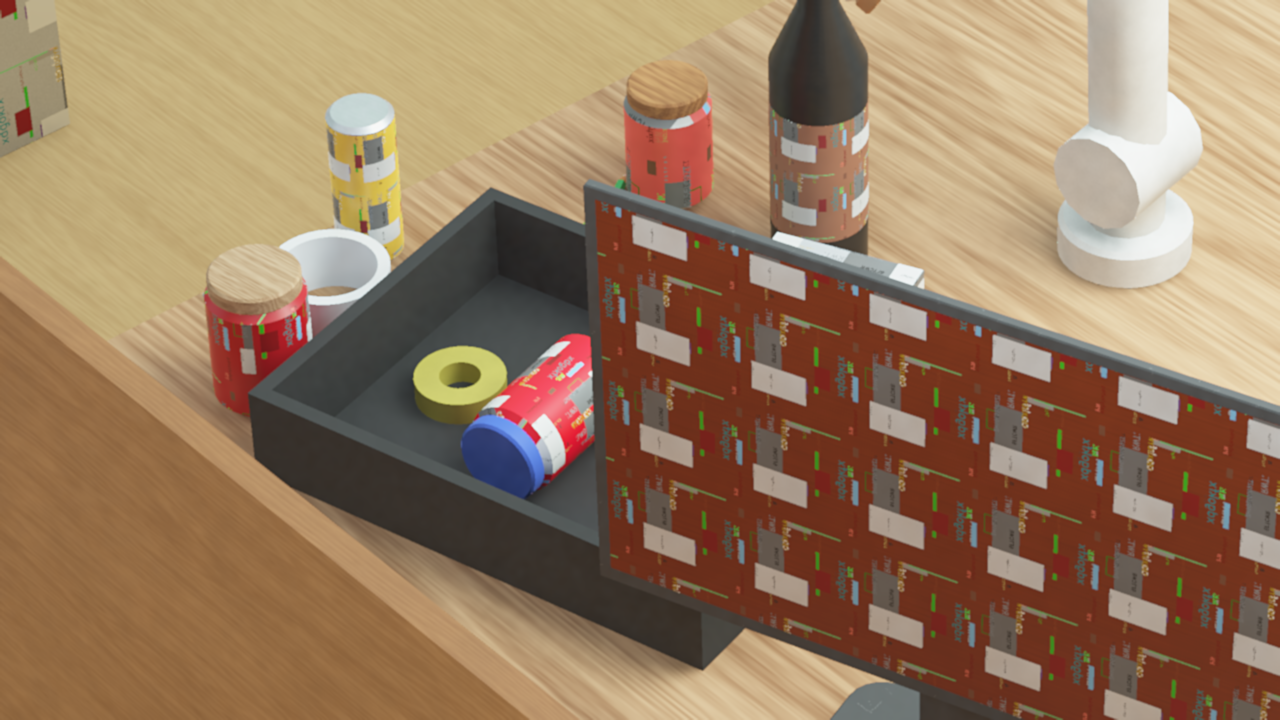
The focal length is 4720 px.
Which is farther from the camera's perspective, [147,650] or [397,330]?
[397,330]

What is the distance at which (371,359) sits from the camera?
11.640 ft

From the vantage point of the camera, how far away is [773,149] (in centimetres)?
359.5

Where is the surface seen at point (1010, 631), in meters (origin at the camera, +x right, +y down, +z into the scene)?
(0.240, 0.176, 3.055)

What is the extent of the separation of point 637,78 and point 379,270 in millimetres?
264

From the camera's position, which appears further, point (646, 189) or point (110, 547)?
point (646, 189)

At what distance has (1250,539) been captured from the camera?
2.90 meters

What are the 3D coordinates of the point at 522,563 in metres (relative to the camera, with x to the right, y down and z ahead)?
(-0.084, 0.145, 3.360)

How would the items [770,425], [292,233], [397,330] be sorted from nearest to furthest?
1. [770,425]
2. [397,330]
3. [292,233]

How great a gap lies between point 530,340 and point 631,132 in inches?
7.97

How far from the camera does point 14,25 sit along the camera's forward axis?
4921mm

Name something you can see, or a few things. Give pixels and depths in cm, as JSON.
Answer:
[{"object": "jar", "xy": [535, 422], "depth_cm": 341.4}]

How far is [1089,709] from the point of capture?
3058 millimetres

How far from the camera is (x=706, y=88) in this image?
3678mm

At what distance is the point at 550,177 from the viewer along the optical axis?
3.77m

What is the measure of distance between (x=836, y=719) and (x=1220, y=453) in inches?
18.73

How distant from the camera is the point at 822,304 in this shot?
2.98 m

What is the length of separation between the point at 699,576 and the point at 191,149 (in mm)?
1929
